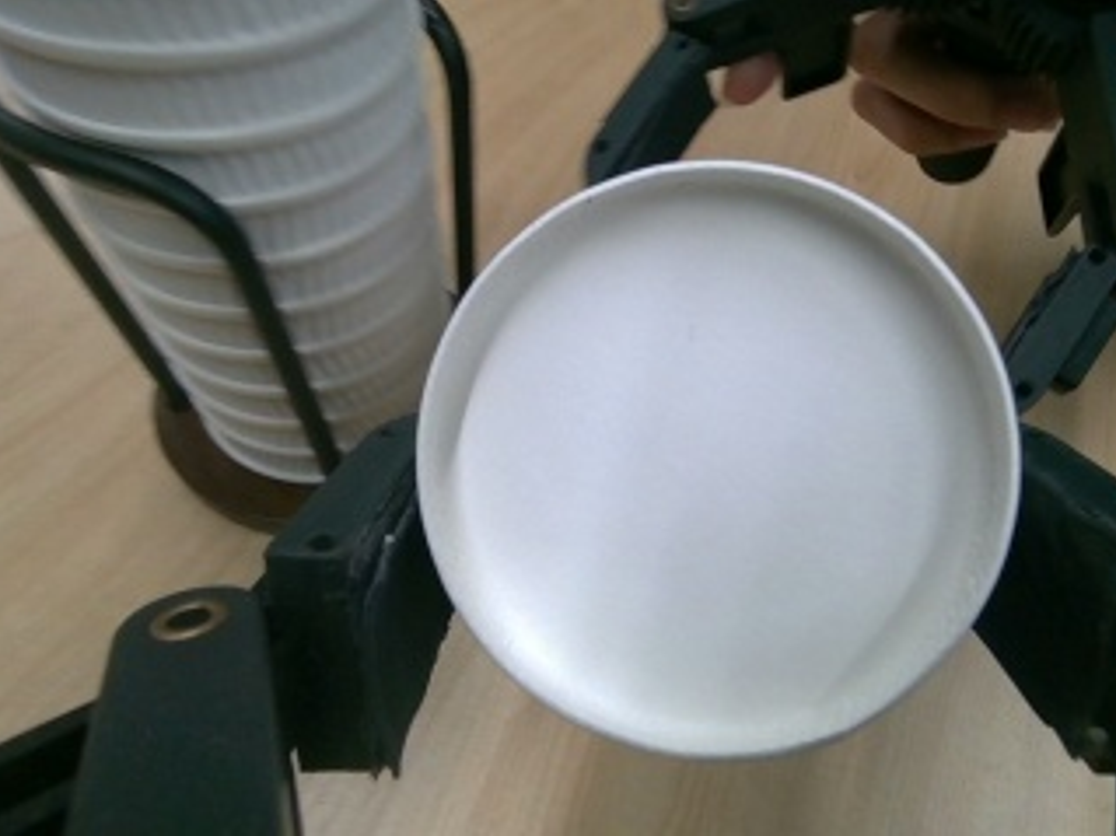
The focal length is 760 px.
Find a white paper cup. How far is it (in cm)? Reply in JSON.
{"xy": [718, 480], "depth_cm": 7.6}
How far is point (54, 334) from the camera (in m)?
0.26
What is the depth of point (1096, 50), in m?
0.14
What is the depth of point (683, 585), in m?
0.08
